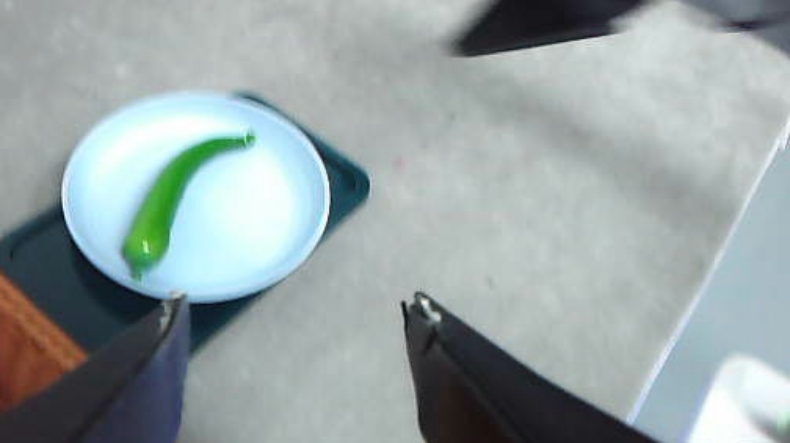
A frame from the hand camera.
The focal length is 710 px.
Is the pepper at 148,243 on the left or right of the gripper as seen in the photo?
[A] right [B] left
B
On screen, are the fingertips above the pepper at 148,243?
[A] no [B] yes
A
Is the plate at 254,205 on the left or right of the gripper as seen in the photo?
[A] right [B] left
B
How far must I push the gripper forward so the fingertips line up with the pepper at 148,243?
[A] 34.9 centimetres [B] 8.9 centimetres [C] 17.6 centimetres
A
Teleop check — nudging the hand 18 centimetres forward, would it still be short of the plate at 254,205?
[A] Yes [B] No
A
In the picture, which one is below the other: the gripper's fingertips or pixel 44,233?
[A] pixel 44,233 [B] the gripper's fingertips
B
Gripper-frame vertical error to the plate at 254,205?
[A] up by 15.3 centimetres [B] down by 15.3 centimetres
B
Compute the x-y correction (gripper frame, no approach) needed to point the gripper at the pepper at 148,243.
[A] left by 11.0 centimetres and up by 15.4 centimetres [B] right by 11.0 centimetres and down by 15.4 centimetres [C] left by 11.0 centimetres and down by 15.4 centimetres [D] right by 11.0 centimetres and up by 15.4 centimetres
C
